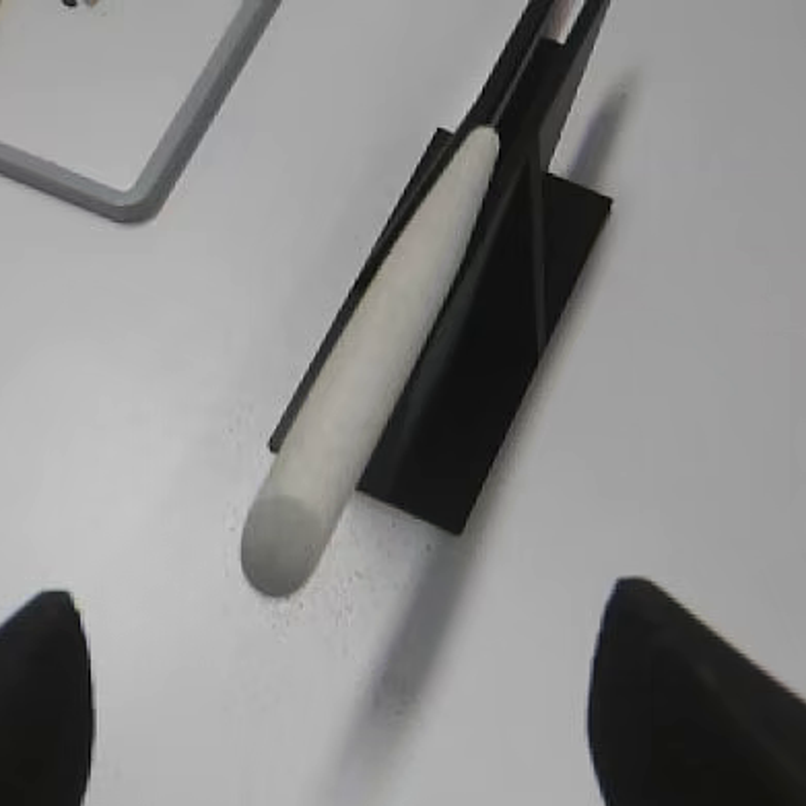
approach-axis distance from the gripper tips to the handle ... 11.1 cm.
